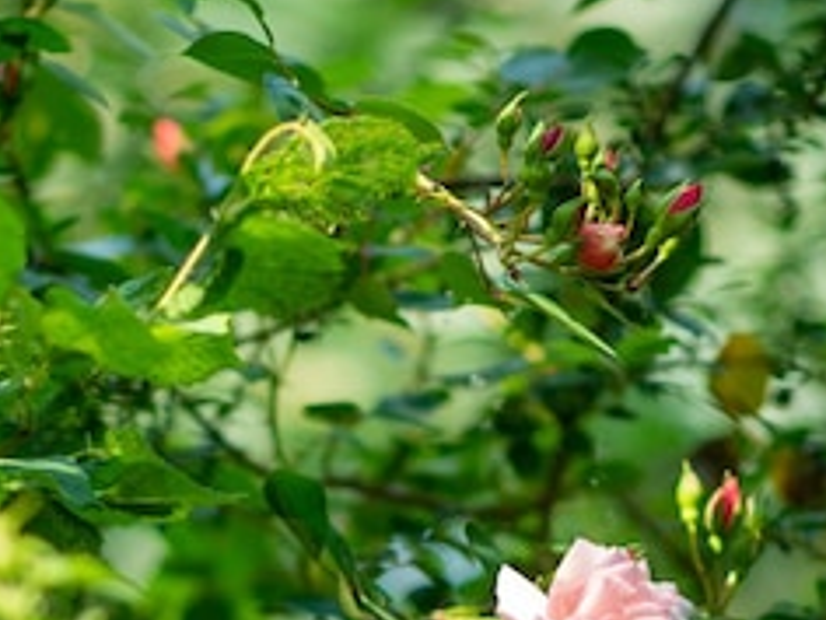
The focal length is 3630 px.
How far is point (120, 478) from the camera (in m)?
1.170
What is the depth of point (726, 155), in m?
1.574
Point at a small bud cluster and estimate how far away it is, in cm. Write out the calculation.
Pixel: (582, 204)
Endpoints: (498, 159), (673, 250)
Size in the image = √((673 - 498)² + (250 - 159)²) = 197 px
Actual size ≈ 6.6 cm
Depth = focal length · actual size / size in the image = 3630 · 6.6 / 197 = 121.6 cm
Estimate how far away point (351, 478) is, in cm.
167.1
